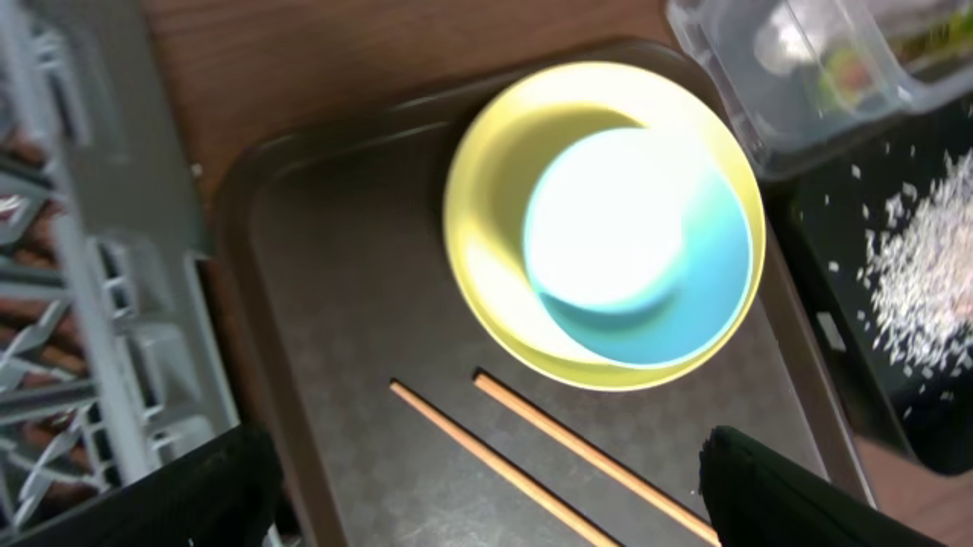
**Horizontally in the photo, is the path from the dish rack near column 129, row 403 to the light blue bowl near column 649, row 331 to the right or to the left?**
right

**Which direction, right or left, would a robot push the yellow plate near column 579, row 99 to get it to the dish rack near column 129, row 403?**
left

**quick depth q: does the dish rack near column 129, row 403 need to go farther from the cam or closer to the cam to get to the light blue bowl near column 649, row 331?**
farther

